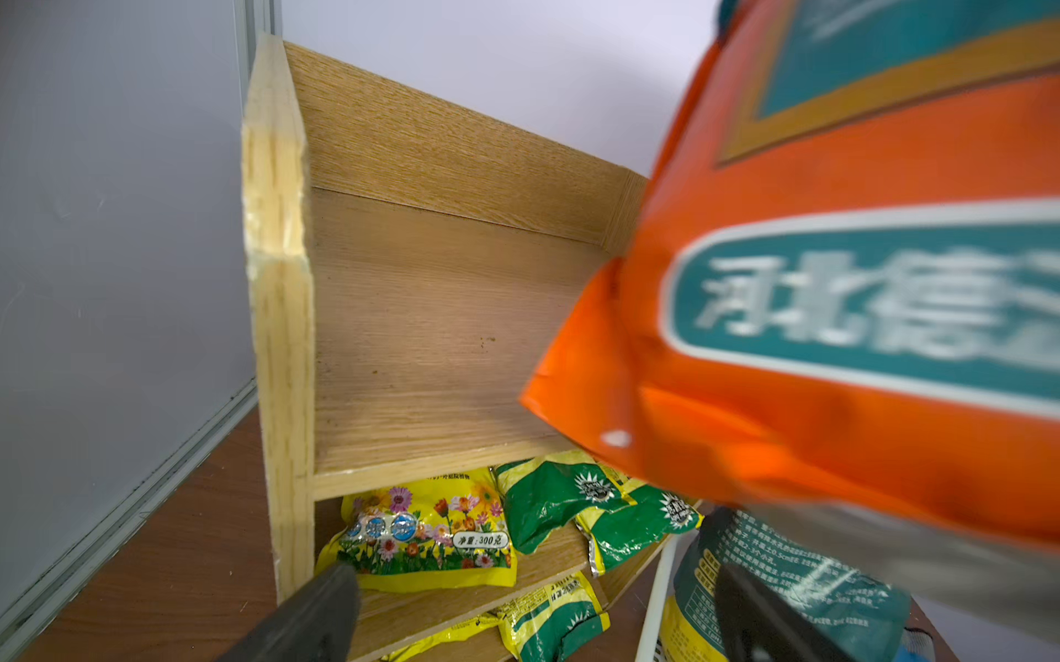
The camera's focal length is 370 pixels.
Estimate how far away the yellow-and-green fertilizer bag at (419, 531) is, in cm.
23.2
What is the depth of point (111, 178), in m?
0.314
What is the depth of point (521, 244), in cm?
33.6
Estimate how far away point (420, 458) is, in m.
0.124
